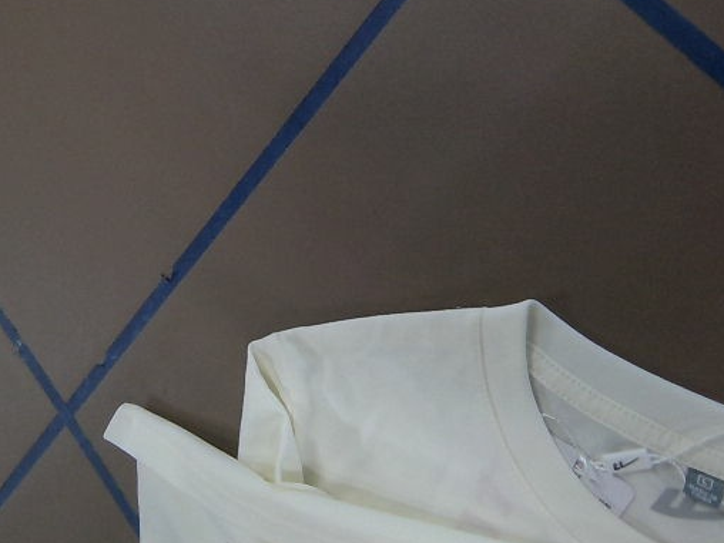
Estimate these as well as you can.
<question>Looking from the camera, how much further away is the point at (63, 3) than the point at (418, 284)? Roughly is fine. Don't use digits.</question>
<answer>Nine centimetres</answer>
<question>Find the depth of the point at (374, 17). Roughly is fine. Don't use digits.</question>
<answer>Thirty-one centimetres</answer>
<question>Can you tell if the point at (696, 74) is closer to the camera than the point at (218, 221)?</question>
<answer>Yes</answer>
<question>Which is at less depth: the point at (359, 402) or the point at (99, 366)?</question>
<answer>The point at (359, 402)</answer>
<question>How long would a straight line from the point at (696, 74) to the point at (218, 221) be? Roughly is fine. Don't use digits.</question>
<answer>Twenty-four centimetres</answer>
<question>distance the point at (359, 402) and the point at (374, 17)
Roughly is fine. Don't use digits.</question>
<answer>Eighteen centimetres</answer>
